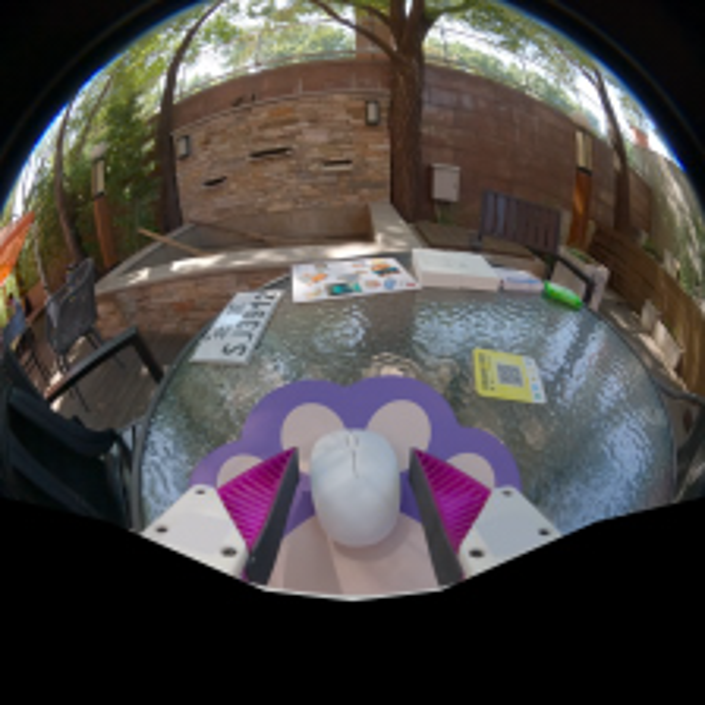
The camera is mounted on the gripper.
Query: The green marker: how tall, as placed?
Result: 2.3 cm
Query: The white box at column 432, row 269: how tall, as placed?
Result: 3.3 cm
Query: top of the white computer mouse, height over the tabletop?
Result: 5.1 cm
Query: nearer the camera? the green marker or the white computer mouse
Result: The white computer mouse
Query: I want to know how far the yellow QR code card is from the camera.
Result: 28.3 cm
